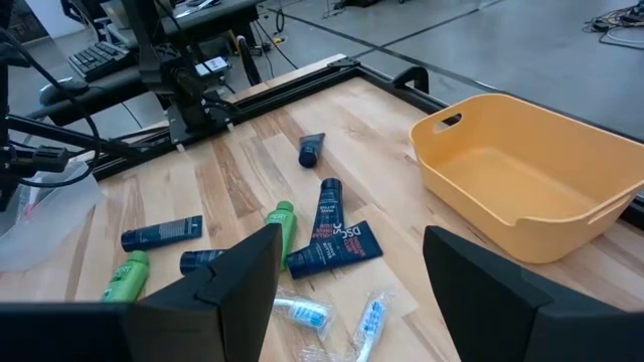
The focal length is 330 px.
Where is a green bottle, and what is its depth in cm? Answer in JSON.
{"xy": [128, 277], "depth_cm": 38.7}
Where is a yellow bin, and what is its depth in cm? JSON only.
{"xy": [537, 175], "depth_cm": 39.5}
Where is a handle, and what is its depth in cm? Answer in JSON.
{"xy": [618, 204], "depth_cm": 27.2}
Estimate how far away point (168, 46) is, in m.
0.579
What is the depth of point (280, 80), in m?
0.817
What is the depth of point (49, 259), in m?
0.481
